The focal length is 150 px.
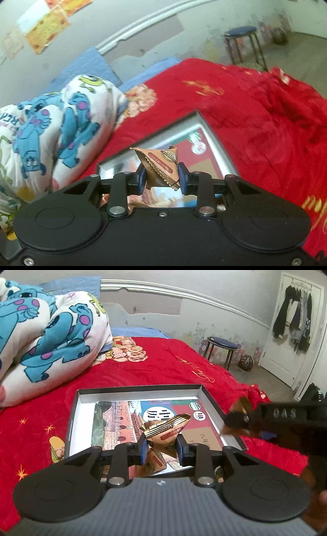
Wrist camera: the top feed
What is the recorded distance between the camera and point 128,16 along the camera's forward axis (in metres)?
0.948

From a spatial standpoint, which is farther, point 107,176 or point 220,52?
point 220,52

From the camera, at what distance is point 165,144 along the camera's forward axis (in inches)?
14.89

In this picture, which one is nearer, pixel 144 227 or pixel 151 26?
pixel 144 227

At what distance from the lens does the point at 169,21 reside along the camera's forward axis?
1.056m

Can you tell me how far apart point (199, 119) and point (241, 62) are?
135.0 cm

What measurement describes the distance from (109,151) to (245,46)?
5.591 feet

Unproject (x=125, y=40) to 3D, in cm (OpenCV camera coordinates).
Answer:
(-29.3, -69.7, 103.8)

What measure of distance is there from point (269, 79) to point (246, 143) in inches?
8.08

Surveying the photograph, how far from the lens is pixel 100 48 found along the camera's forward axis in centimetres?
100.4

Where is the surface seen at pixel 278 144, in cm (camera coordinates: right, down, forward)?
(21.0, 2.8, 21.7)

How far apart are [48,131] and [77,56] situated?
0.828 metres

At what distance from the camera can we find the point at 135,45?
1.079 metres

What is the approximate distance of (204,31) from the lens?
117.2cm

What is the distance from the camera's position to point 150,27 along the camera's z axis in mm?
1041

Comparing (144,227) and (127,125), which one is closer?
(144,227)

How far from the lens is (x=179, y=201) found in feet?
0.839

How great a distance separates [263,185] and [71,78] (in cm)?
130.8

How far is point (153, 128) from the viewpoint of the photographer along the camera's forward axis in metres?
0.460

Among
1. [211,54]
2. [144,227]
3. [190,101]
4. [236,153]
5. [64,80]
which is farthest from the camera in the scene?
[211,54]

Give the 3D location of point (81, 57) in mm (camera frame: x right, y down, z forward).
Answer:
(-639, -561, 975)

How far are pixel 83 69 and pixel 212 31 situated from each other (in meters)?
1.207

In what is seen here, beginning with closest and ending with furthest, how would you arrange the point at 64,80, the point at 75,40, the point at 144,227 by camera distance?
the point at 144,227
the point at 75,40
the point at 64,80
